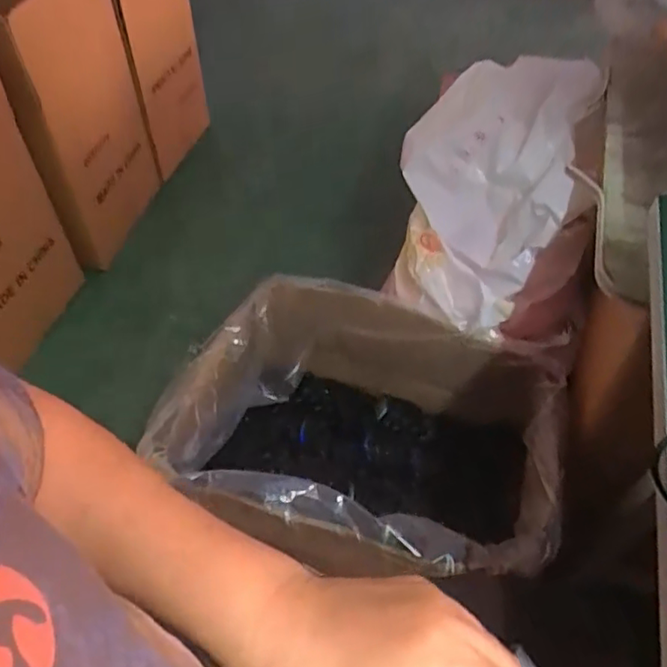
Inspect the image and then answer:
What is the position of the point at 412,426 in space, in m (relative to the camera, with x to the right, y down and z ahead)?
(0.136, 0.160, 1.027)

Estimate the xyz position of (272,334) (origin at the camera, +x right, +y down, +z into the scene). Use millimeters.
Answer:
(-107, 2, 1051)

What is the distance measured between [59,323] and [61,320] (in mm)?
12

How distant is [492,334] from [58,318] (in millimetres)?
1158

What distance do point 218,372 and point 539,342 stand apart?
19.92 inches

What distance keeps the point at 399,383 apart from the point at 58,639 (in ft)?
3.00

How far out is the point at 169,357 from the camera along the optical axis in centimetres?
154.5

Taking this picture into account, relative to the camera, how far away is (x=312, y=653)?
0.26 m

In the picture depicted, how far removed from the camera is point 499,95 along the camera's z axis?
961 mm

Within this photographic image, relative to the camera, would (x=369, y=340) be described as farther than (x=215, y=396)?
Yes

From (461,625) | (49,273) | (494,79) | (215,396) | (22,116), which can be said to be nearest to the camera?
(461,625)

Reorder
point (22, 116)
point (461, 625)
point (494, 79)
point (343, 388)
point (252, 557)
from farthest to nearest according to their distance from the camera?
point (22, 116), point (343, 388), point (494, 79), point (252, 557), point (461, 625)

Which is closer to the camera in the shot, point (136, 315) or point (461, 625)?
point (461, 625)

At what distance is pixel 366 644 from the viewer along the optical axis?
0.26 meters

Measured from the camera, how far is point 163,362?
1541 mm

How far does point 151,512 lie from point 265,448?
679 mm

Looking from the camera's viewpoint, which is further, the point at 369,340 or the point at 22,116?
the point at 22,116

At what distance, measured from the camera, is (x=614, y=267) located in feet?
2.15

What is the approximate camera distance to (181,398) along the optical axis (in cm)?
79.9

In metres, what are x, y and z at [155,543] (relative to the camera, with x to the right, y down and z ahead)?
(-0.091, 0.108, 0.307)

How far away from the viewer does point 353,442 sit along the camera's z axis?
3.222 ft

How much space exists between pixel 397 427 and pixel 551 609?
442 mm

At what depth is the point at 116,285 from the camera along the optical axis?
1.53 meters
